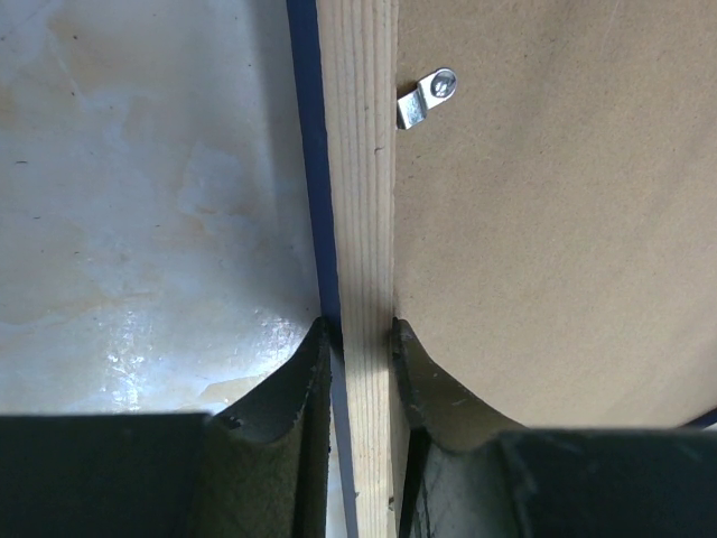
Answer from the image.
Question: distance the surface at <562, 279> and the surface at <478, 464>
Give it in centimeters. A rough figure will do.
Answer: distance from the surface at <562, 279> to the surface at <478, 464> is roughly 16 centimeters

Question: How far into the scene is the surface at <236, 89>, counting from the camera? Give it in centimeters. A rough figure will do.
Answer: The estimated depth of the surface at <236, 89> from the camera is 10 centimeters.

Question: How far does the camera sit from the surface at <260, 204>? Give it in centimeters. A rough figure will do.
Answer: The surface at <260, 204> is at a depth of 12 centimeters.

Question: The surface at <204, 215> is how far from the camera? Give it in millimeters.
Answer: From where the picture was taken, the surface at <204, 215> is about 112 millimeters away.

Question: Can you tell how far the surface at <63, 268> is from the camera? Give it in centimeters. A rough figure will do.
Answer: From the lens, the surface at <63, 268> is about 11 centimeters away.

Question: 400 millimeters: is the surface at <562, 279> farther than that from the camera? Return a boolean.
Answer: false

